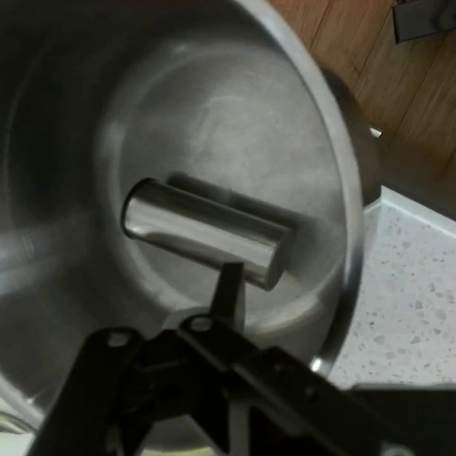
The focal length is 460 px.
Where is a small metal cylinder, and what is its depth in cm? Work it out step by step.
Position in the image: (174, 219)
Endpoints: (195, 260), (217, 203)
Size in pixels = √((217 - 195)² + (260 - 203)²) = 61 px
Physical size ≈ 2.9 cm
Distance = focal length · physical size / size in pixels = 460 · 2.9 / 61 = 21.9 cm
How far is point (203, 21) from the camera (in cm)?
21.0
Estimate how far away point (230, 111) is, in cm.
23.3
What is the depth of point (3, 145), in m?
0.20
